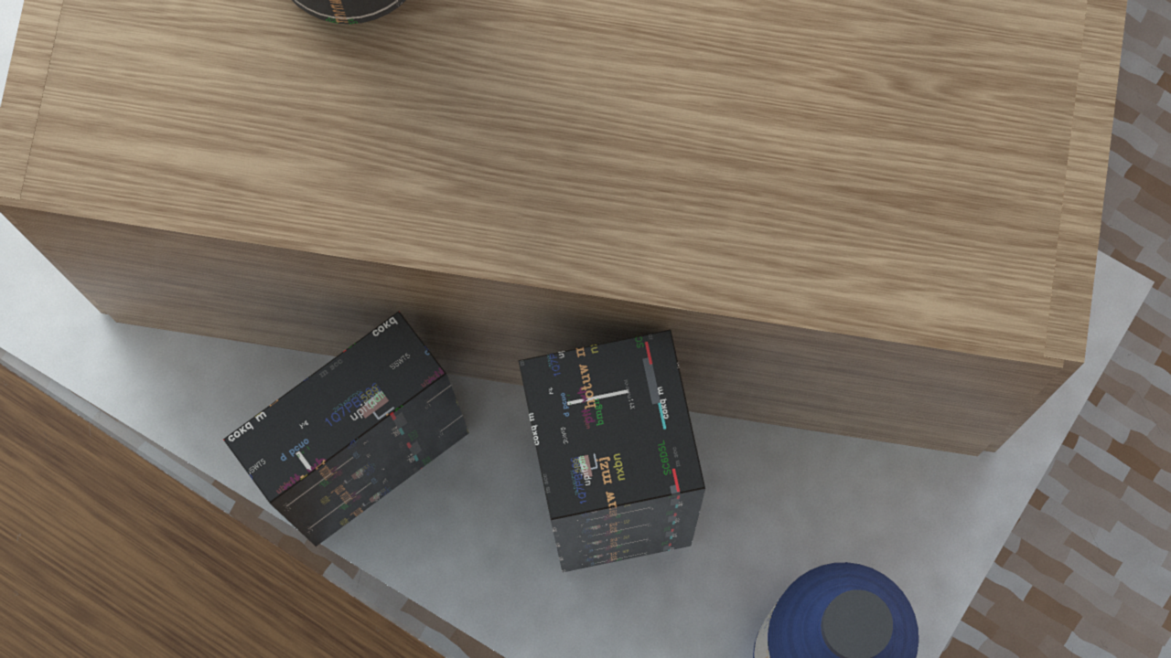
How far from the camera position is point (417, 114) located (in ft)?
3.331

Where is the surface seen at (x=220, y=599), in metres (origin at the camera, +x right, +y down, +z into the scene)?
(-0.305, 0.227, 1.945)

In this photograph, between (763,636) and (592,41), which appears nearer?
(592,41)

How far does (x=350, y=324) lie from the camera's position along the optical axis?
45.15 inches

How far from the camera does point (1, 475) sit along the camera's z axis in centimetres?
197.0

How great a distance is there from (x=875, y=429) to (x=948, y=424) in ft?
0.179

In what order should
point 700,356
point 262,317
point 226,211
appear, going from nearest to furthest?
1. point 226,211
2. point 700,356
3. point 262,317

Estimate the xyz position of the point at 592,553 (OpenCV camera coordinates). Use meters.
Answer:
(0.003, 0.112, 1.156)

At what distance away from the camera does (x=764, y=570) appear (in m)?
1.211

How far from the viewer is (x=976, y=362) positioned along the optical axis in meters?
1.004

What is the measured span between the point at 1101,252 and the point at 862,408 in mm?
190

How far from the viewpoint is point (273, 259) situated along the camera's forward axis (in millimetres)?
1028

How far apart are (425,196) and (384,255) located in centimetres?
3.1

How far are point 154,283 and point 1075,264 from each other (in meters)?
0.438

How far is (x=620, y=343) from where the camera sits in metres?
1.023

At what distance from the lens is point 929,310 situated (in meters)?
0.994

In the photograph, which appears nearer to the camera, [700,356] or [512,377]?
[700,356]

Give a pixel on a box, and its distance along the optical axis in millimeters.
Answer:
(351,430), 1062 millimeters
